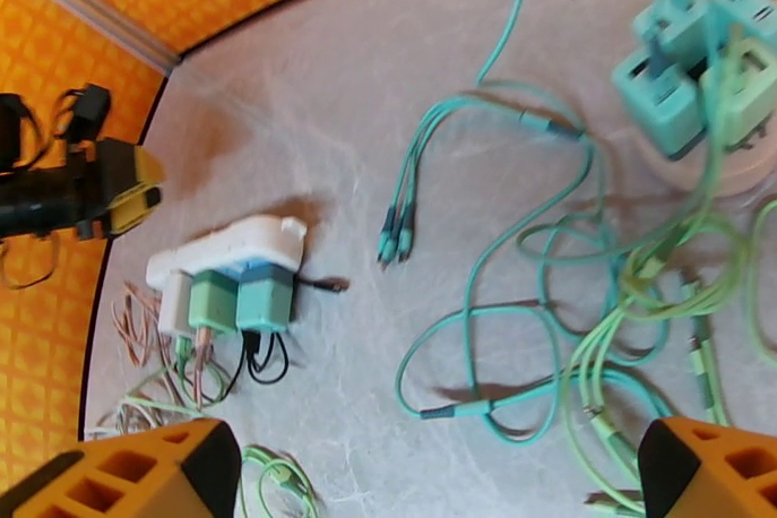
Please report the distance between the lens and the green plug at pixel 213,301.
34.0 centimetres
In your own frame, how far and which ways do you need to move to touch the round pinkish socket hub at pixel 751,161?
Right 15.4 centimetres, up 1.1 centimetres, forward 12.9 centimetres
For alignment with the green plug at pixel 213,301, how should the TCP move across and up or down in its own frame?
Left 18.2 centimetres, down 14.2 centimetres
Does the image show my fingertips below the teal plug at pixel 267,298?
Yes
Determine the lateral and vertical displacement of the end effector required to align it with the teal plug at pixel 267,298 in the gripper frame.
Left 12.5 centimetres, down 12.3 centimetres
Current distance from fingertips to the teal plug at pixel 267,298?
26.1 centimetres
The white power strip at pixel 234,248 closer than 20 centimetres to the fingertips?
No
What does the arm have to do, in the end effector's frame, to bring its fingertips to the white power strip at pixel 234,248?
Left 15.4 centimetres, down 9.7 centimetres, forward 21.8 centimetres
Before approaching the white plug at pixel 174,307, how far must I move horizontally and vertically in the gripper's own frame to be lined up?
Left 22.5 centimetres, down 15.4 centimetres
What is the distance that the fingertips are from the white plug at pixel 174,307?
34.4 centimetres
